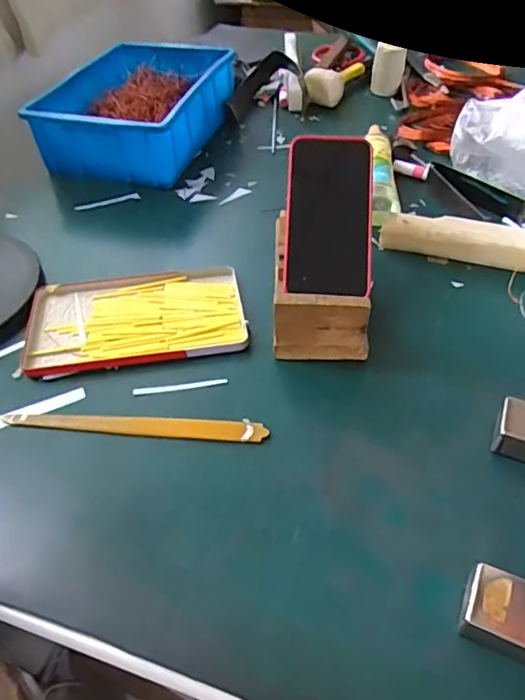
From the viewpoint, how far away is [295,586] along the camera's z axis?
1.098ft

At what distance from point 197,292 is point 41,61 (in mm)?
881

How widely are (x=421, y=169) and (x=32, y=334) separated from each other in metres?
0.498

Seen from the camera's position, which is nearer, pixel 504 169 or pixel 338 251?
pixel 338 251

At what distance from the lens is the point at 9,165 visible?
113.9cm

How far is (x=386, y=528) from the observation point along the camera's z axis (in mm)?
357

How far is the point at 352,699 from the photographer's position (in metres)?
0.294

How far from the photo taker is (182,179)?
2.247 feet

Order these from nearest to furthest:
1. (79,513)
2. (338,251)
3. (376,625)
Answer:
(376,625) < (79,513) < (338,251)

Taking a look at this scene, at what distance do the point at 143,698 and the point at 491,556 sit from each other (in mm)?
791

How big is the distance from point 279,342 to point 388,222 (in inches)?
8.16

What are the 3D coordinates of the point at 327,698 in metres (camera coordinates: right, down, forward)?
(0.037, 0.196, 0.296)

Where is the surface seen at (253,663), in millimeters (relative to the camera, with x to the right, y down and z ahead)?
(-5, 184, 308)

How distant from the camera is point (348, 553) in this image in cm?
34.7

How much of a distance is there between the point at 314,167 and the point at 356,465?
11.16 inches

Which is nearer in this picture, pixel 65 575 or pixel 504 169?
pixel 65 575

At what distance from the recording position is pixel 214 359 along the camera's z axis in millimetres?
473

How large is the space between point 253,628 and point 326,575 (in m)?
0.056

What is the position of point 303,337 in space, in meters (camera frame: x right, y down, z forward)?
(0.035, -0.011, 0.450)

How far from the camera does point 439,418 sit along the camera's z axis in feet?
1.383

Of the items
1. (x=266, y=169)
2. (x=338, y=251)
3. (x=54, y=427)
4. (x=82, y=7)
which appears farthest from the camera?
(x=82, y=7)

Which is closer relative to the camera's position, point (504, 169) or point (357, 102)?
point (504, 169)

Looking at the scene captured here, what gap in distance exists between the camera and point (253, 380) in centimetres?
45.6
